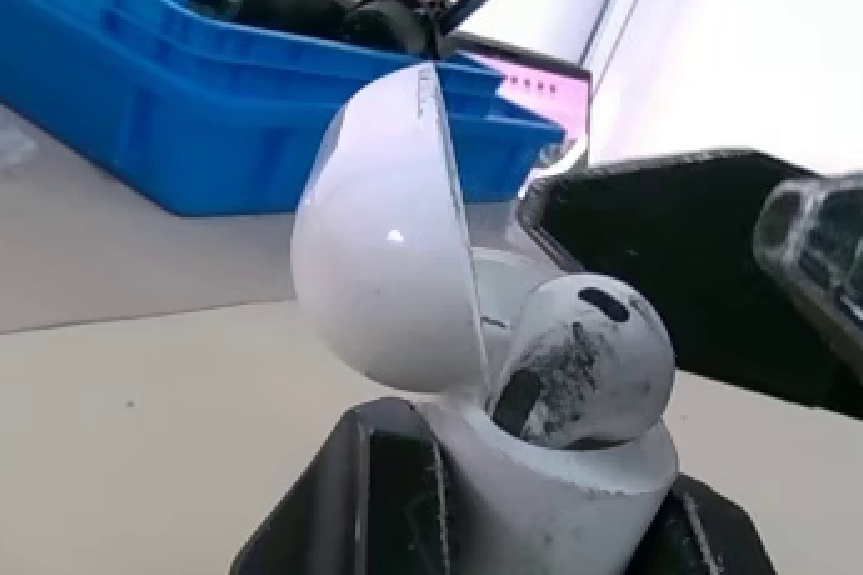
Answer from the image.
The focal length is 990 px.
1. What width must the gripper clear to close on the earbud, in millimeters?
13 mm
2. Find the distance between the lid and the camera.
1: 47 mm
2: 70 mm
2: 70 mm
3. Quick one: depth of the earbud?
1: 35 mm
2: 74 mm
2: 74 mm
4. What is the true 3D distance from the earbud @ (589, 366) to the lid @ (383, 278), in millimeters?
17 mm
